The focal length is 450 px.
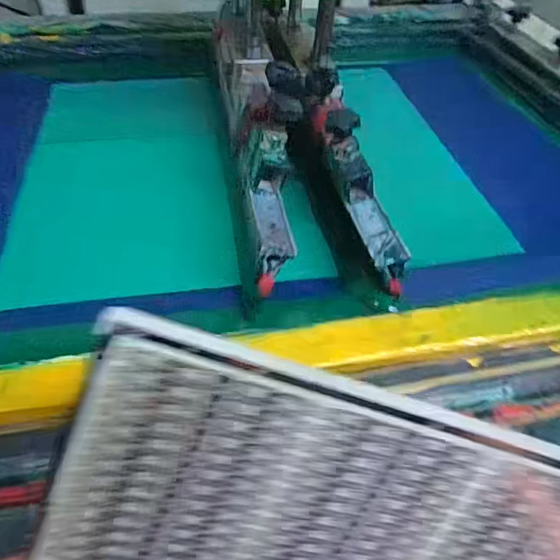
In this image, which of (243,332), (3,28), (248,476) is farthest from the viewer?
(3,28)

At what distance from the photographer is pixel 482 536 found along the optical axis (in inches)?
11.37

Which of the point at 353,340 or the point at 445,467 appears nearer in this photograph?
the point at 445,467

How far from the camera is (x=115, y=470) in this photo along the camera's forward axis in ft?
0.776

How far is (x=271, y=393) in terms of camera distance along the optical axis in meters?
0.227

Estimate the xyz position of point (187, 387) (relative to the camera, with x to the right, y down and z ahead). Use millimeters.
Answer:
(-44, 50, 219)

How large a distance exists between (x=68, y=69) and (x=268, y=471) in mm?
914

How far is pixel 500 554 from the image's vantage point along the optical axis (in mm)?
298

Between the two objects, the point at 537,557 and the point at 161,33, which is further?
the point at 161,33

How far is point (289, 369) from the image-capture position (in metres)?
0.226

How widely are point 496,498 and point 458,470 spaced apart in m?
0.036

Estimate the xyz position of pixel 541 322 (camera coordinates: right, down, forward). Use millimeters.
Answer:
(238, 36, 423)

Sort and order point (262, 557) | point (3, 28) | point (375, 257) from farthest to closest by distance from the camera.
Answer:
point (3, 28) → point (375, 257) → point (262, 557)

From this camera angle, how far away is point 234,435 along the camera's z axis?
23.5 cm

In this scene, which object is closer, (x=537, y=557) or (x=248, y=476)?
(x=248, y=476)

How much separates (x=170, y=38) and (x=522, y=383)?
35.01 inches

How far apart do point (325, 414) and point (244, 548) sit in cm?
9.9

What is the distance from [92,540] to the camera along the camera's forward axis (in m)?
0.256

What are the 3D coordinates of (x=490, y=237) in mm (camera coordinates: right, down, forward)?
(273, -58, 592)

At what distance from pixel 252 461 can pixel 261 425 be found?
2.3cm

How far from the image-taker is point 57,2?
87.5 centimetres

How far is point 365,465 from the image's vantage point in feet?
0.839

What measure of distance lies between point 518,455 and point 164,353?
0.202 metres
